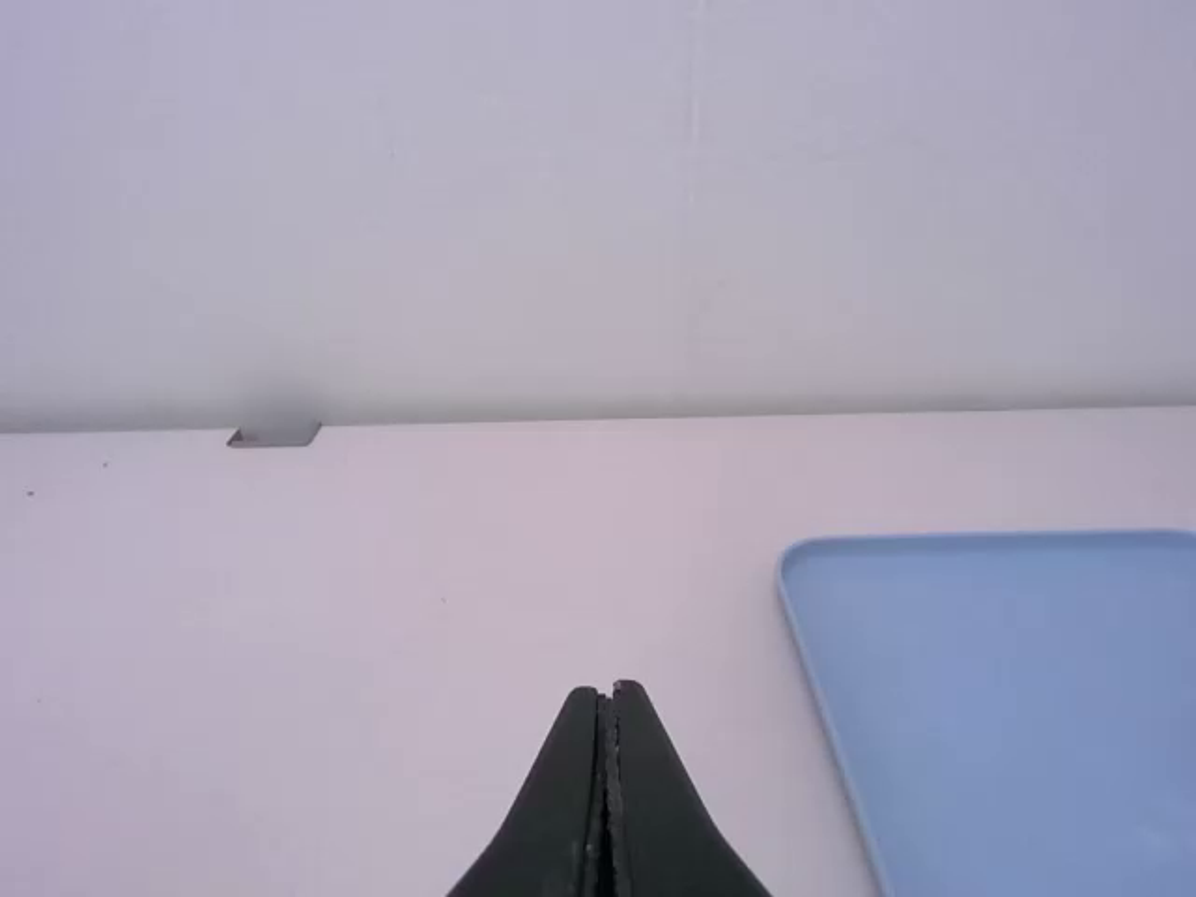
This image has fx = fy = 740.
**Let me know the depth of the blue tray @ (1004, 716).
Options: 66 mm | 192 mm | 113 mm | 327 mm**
327 mm

